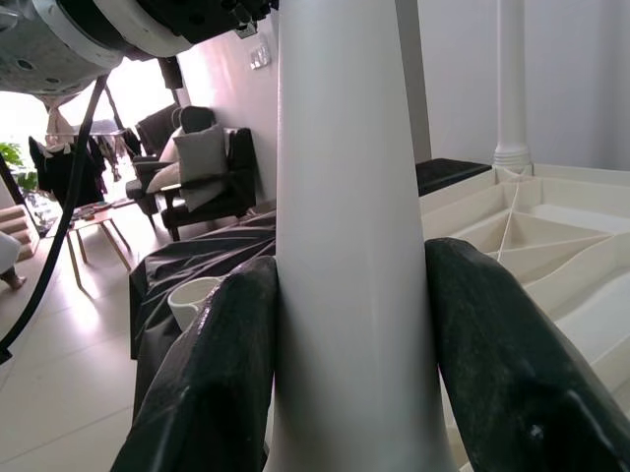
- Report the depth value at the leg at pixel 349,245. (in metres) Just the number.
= 0.081
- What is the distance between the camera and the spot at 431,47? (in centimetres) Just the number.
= 79.8
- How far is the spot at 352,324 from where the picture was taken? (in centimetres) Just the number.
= 7.6
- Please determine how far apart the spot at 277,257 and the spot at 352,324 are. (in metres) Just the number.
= 0.026
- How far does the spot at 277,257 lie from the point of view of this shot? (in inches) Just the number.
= 3.6
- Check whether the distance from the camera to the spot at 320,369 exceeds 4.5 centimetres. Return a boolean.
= true
